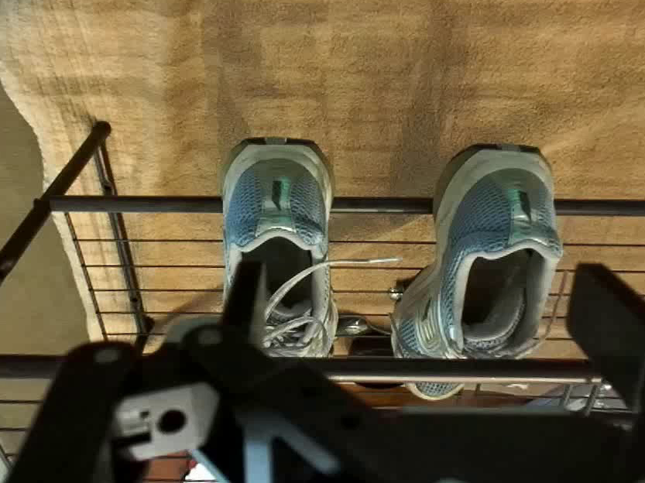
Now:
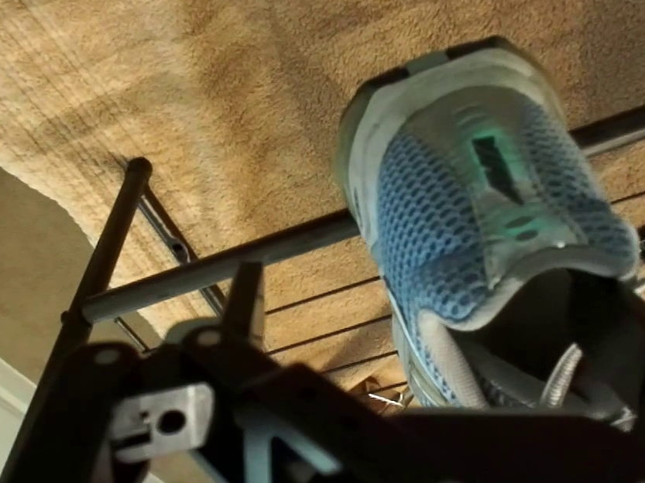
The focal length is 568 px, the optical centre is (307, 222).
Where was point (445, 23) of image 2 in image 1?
[320, 115]
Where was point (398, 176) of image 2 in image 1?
[242, 185]
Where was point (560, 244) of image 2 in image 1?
[285, 229]
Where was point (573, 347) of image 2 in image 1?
[289, 281]
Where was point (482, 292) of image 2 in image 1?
[252, 236]
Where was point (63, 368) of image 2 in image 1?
on the gripper
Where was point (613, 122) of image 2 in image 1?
[362, 200]
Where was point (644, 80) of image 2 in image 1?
[421, 189]
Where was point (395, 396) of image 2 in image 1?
hidden
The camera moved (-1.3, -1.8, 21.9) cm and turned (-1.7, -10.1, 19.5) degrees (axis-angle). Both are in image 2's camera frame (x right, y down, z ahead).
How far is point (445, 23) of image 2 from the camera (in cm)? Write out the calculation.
Same point in image 1: (320, 115)
Lens distortion: small
With the camera's turn undone = (320, 115) rotated by (1.7, 10.1, -19.5) degrees = (380, 81)
Disparity in x = 380 - 445 = -65 px
Pixels from centre = 380 - 307 = 73 px
Depth = (focal length * move right - pixels from centre * move ahead) / disparity = (568 * (-1.3) - 73 * 21.9) / (-65) = (-738.4 - 1598.7) / (-65) = -2337.1 / (-65) = 36.0 cm
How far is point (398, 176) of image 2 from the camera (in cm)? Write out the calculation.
Same point in image 1: (242, 185)
Lens distortion: small
With the camera's turn undone = (242, 185) rotated by (1.7, 10.1, -19.5) degrees = (329, 175)
Disparity in x = 329 - 398 = -69 px
Pixels from centre = 329 - 307 = 22 px
Depth = (focal length * move right - pixels from centre * move ahead) / disparity = (568 * (-1.3) - 22 * 21.9) / (-69) = (-738.4 - 481.8) / (-69) = -1220.2 / (-69) = 17.7 cm
